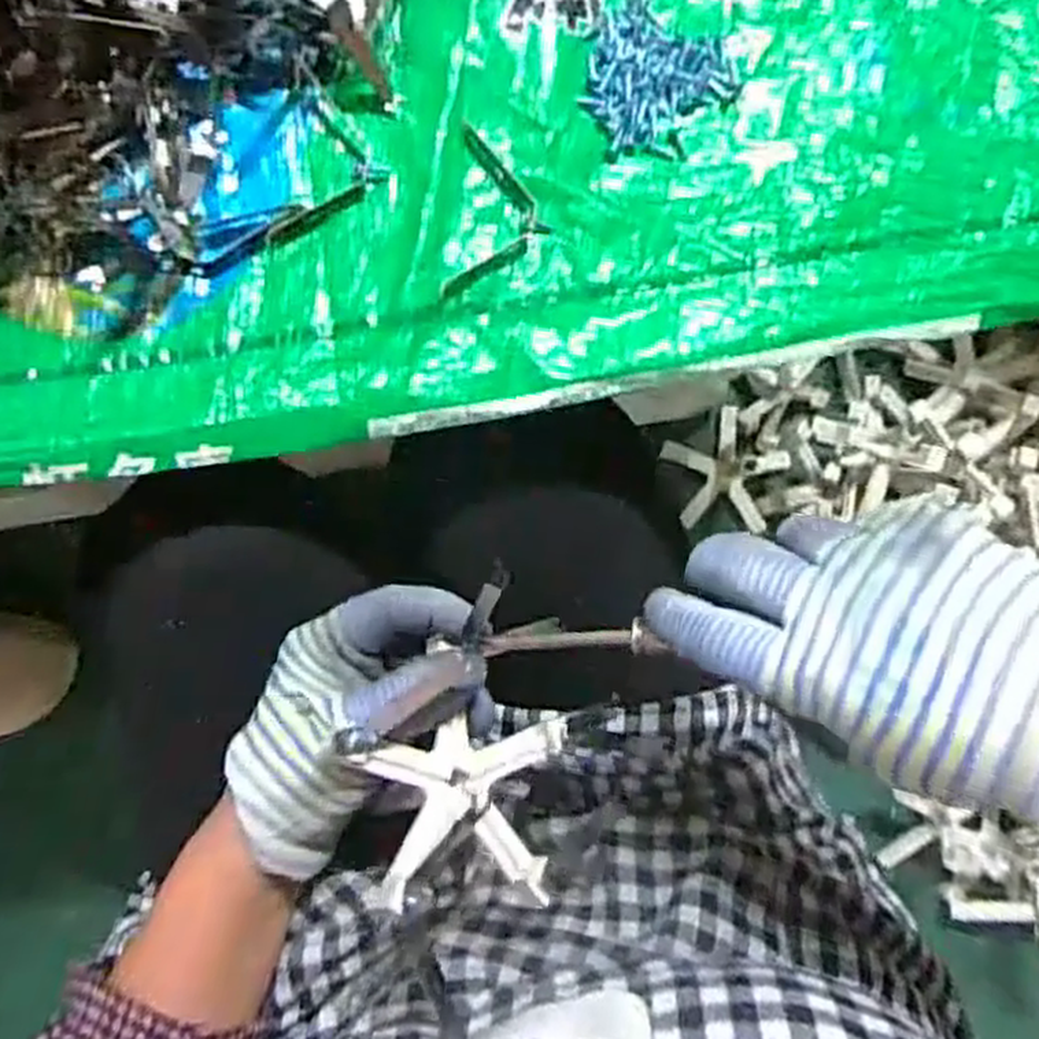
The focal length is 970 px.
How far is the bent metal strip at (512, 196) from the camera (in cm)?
39.7
